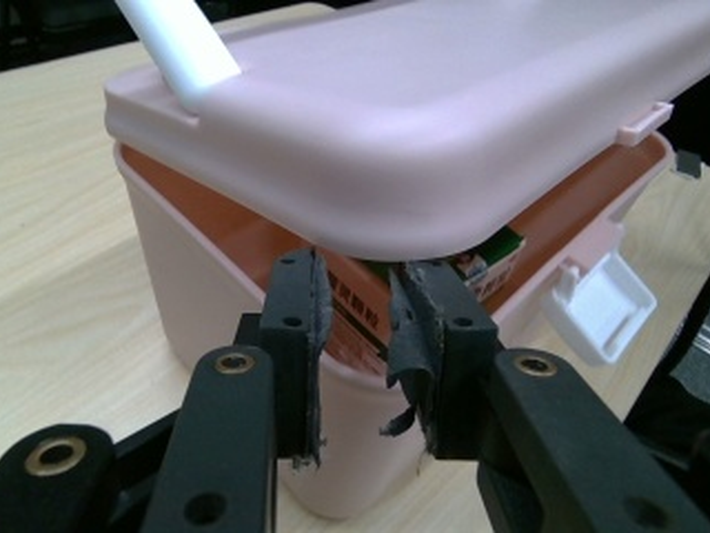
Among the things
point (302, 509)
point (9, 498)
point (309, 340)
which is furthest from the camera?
point (302, 509)

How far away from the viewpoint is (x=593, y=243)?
0.597 feet

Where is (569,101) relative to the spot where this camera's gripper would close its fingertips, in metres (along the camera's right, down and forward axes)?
(0.056, -0.052, 0.019)

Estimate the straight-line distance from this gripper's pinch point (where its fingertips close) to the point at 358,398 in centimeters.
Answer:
2.4

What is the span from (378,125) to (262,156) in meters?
0.033

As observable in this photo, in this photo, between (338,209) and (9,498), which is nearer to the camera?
(9,498)

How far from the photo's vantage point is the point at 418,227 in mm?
99

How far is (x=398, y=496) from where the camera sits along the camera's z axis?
0.229 meters

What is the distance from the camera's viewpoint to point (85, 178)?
0.362 m

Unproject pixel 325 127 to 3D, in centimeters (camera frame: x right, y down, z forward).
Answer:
(-0.6, -2.8, 9.8)

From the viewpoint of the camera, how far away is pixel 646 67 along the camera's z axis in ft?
0.591

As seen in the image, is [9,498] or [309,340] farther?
[309,340]

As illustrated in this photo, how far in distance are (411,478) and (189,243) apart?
0.513 ft

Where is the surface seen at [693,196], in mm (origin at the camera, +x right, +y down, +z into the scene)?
(300, -62, 452)

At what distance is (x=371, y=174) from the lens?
0.312 ft

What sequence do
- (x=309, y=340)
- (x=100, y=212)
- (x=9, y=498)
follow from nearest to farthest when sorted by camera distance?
(x=9, y=498), (x=309, y=340), (x=100, y=212)

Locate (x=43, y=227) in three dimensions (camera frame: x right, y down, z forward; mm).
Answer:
(-218, -27, 319)

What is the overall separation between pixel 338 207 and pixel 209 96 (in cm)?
5.8

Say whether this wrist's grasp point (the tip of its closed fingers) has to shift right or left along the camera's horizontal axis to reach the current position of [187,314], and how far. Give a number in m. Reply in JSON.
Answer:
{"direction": "left", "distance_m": 0.075}

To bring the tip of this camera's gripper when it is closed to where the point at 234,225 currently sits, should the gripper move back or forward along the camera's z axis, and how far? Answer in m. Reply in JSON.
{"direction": "forward", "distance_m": 0.154}

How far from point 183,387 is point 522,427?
225mm

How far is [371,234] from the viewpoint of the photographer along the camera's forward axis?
3.92 inches

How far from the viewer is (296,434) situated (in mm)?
78

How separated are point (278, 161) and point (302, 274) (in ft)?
0.100

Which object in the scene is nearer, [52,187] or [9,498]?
[9,498]

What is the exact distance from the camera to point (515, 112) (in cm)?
11.0

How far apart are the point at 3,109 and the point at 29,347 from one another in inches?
11.22
